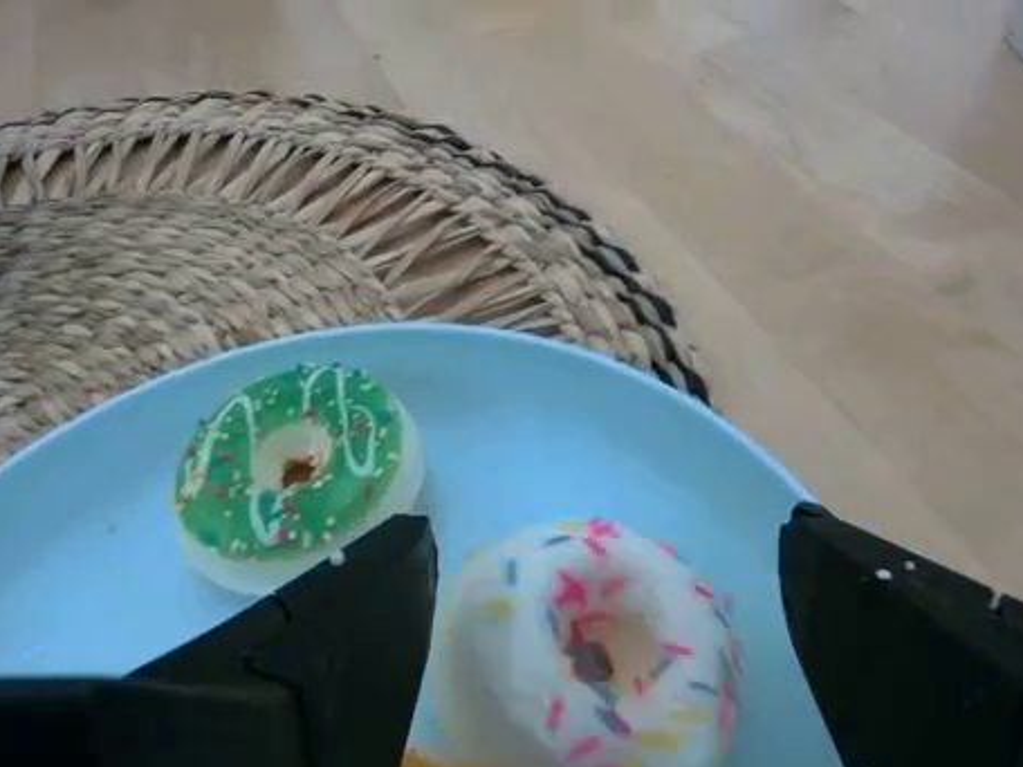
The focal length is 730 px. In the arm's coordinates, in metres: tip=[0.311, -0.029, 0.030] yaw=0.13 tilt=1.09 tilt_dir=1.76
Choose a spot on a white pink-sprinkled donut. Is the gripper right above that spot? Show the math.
White pink-sprinkled donut: at (597, 640)
Where the gripper would land: (613, 557)
Offset right in the image ≈ -0.003 m
Offset up in the image ≈ -0.013 m
Image right, in the arm's axes = (cos(yaw), sin(yaw)) = (cos(0.13), sin(0.13)) = (0.992, 0.130)
Image up, in the arm's axes = (-sin(yaw), cos(yaw)) = (-0.130, 0.992)
Move = offset right × image right + offset up × image up = -0.003 × (0.992, 0.130) + (-0.013) × (-0.130, 0.992) = (-0.001, -0.013) m
New position = tip + move = (0.311, -0.029) + (-0.001, -0.013) = (0.310, -0.042) m
Distance to move = √((-0.001)² + (-0.013)²) = 0.013 m
Lined up (within 0.02 m)? 0.013 < 0.02, so yes
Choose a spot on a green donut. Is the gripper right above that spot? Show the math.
Green donut: at (295, 458)
Where the gripper would land: (613, 557)
Offset right in the image ≈ -0.059 m
Offset up in the image ≈ 0.027 m
Image right, in the arm's axes = (cos(yaw), sin(yaw)) = (cos(0.13), sin(0.13)) = (0.992, 0.130)
Image up, in the arm's axes = (-sin(yaw), cos(yaw)) = (-0.130, 0.992)
Move = offset right × image right + offset up × image up = -0.059 × (0.992, 0.130) + 0.027 × (-0.130, 0.992) = (-0.062, 0.019) m
New position = tip + move = (0.311, -0.029) + (-0.062, 0.019) = (0.249, -0.010) m
Distance to move = √((-0.062)² + 0.019²) = 0.065 m
Lined up (within 0.02 m)? 0.065 ≥ 0.02, so no
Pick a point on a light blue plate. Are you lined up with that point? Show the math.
Light blue plate: at (63, 595)
Where the gripper would land: (613, 557)
Offset right in the image ≈ -0.106 m
Offset up in the image ≈ 0.008 m, ignoring height (the point only appears below the landing spot because of the viewpoint)
Image right, in the arm's axes = (cos(yaw), sin(yaw)) = (cos(0.13), sin(0.13)) = (0.992, 0.130)
Image up, in the arm's axes = (-sin(yaw), cos(yaw)) = (-0.130, 0.992)
Move = offset right × image right + offset up × image up = -0.106 × (0.992, 0.130) + 0.008 × (-0.130, 0.992) = (-0.106, -0.006) m
New position = tip + move = (0.311, -0.029) + (-0.106, -0.006) = (0.205, -0.035) m
Distance to move = √((-0.106)² + (-0.006)²) = 0.106 m
Lined up (within 0.02 m)? 0.106 ≥ 0.02, so no
